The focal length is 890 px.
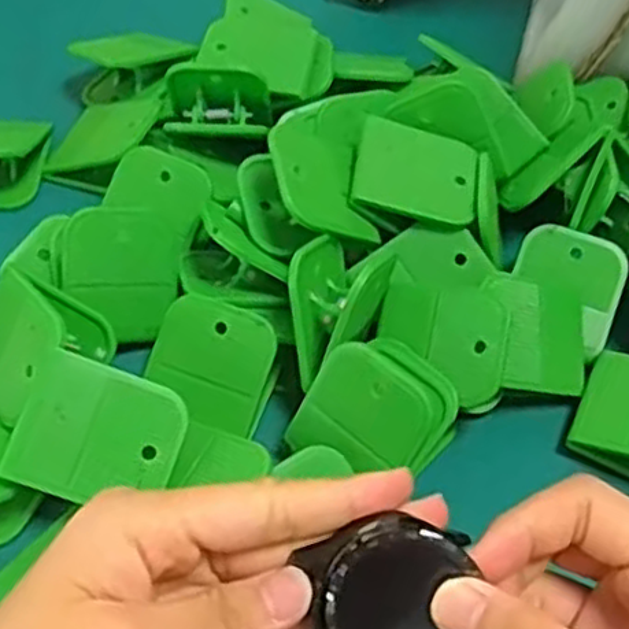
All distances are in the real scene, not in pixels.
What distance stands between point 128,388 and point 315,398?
0.223 ft

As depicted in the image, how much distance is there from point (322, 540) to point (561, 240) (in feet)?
0.66

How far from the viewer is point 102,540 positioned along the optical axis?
0.23 meters

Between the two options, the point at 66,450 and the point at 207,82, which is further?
the point at 207,82

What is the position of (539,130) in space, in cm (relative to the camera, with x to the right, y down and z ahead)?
(10.7, -8.7, 41.9)

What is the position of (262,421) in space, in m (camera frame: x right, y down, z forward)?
(-0.021, 0.044, 0.364)

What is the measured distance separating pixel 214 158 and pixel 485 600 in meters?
0.26

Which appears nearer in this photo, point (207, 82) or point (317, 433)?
point (317, 433)

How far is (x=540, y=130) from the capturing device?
1.381 ft

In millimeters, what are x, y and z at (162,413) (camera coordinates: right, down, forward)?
(-54, 35, 317)

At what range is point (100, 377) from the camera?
314 mm

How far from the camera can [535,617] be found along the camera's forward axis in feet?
0.72

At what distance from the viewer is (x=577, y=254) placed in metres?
0.39

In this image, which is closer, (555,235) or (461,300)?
(461,300)

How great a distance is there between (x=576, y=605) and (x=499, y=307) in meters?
0.12

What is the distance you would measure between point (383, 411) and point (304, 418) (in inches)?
1.38

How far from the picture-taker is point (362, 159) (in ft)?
1.23

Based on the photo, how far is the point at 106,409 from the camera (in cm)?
31.3

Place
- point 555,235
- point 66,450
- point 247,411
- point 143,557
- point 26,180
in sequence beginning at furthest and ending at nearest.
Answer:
point 26,180 → point 555,235 → point 247,411 → point 66,450 → point 143,557

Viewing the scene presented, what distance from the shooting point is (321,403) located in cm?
33.0

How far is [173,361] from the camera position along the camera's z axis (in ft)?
1.15

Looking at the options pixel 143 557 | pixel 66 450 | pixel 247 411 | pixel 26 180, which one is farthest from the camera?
pixel 26 180

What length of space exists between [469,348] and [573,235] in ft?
0.28
